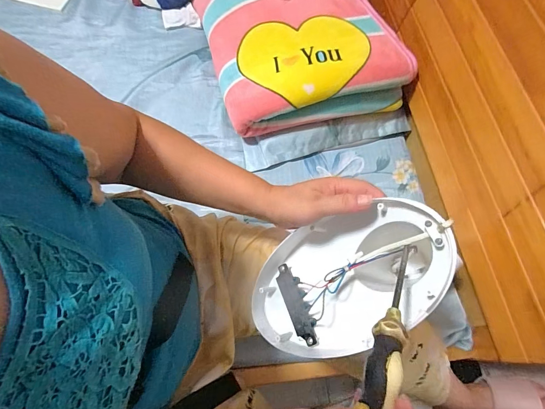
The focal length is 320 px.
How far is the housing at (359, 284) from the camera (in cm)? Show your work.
Endpoints: (252, 318), (455, 244)
True size ≈ 24.5 cm
Size in pixels = sqrt((455 - 252)^2 + (318 - 244)^2) = 216 px
Distance from the camera = focal length * true size / size in pixels = 320 * 24.5 / 216 = 36.3 cm
